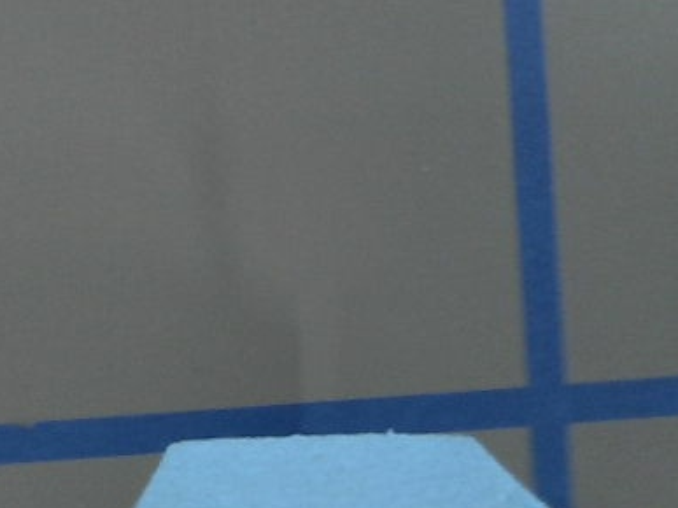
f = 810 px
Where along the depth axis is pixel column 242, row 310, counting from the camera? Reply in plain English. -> It's roughly 20.5 cm from the lens.
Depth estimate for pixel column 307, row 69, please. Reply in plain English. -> Close to 21.0 cm.
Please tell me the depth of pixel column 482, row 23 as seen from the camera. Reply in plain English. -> Around 21.4 cm.
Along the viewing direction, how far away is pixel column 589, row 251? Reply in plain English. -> It's 21.4 cm away.
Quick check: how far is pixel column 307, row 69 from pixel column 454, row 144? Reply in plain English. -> Estimated: 4.3 cm.
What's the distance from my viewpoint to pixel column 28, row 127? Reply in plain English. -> The depth is 20.3 cm.
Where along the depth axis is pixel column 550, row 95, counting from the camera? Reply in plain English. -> Maybe 21.5 cm.
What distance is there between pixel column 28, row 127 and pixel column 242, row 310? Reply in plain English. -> Roughly 7.3 cm in a straight line.
